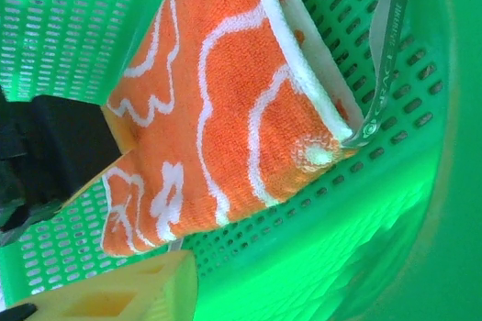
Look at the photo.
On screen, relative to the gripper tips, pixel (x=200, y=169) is higher.
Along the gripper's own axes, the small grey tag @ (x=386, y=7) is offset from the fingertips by 39mm to the right, 56mm up and 73mm forward.
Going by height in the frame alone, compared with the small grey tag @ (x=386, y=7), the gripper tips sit lower.
